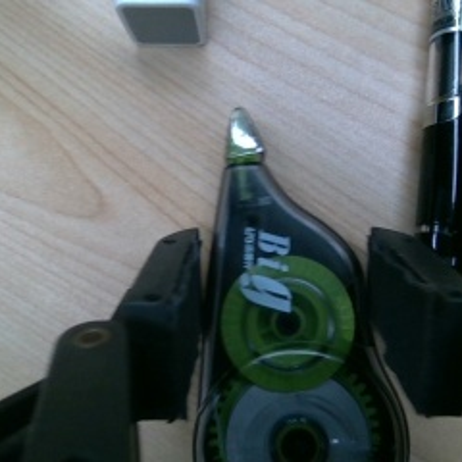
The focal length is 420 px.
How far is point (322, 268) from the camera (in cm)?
8.3
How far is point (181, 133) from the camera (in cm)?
11.4
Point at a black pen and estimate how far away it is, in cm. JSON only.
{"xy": [447, 126], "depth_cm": 10.7}
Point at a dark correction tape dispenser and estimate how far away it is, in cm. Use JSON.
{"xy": [280, 318], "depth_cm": 8.2}
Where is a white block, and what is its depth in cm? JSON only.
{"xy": [162, 22], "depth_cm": 10.2}
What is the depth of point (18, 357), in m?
0.11
